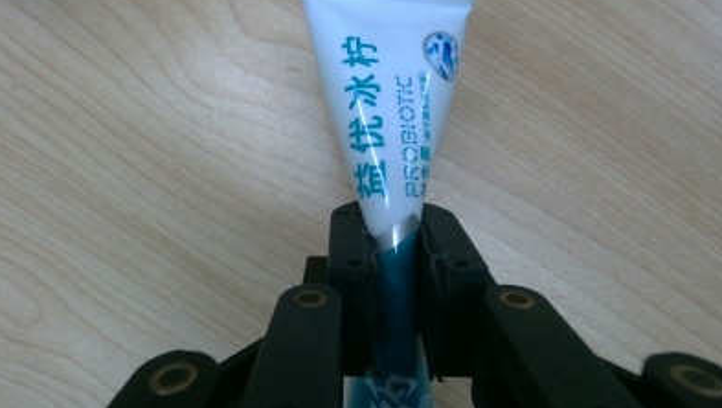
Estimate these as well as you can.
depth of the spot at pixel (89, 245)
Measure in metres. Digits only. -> 0.131
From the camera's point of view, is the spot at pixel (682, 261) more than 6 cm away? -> Yep.
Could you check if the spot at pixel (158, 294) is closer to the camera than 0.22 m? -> Yep.
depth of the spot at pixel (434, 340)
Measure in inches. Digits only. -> 3.1
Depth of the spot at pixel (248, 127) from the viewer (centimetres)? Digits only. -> 13.5
